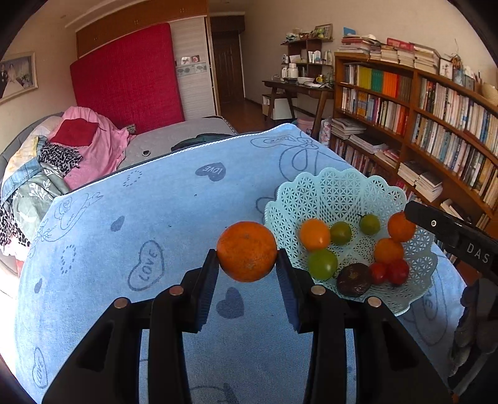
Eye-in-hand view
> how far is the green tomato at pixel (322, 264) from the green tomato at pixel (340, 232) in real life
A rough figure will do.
About 6 centimeters
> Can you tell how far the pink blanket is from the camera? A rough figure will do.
About 116 centimeters
